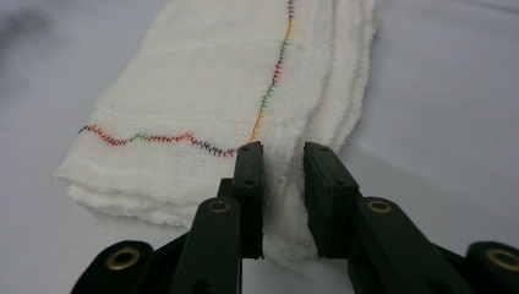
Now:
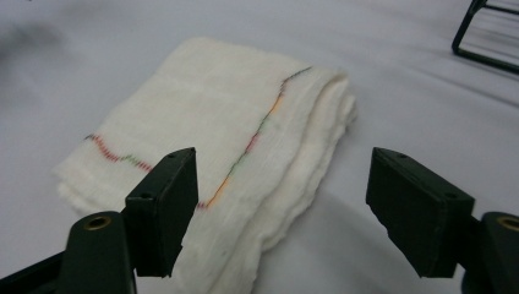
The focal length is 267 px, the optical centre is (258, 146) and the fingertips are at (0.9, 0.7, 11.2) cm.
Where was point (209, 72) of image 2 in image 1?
[203, 24]
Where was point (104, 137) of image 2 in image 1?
[102, 124]
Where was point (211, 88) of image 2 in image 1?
[210, 38]
